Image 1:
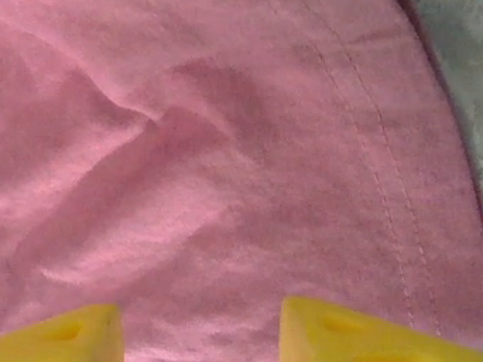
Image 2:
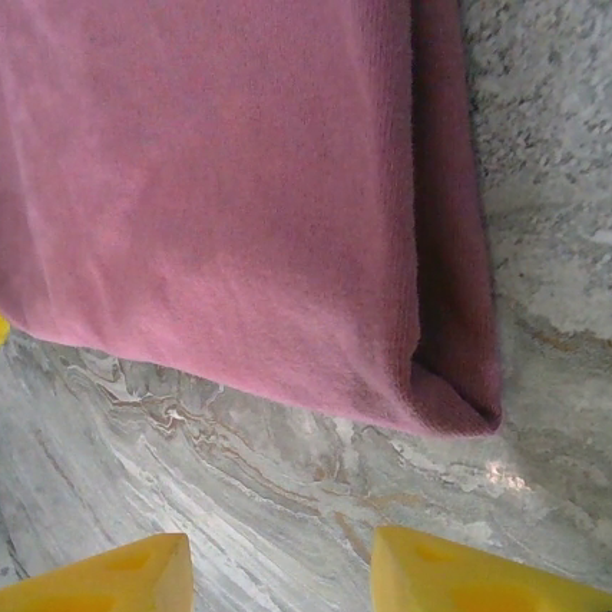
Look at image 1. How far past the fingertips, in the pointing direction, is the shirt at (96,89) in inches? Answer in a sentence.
Ignoring sideways offset, the shirt at (96,89) is ahead of the fingertips along the gripper's pointing direction by 3.4 inches.
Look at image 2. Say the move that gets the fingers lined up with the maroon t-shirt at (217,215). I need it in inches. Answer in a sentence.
The horizontal and vertical correction to target the maroon t-shirt at (217,215) is 0.5 inches to the left and 1.8 inches up.
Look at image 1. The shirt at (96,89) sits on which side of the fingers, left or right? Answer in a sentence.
To line up with the shirt at (96,89), the gripper must shift left.
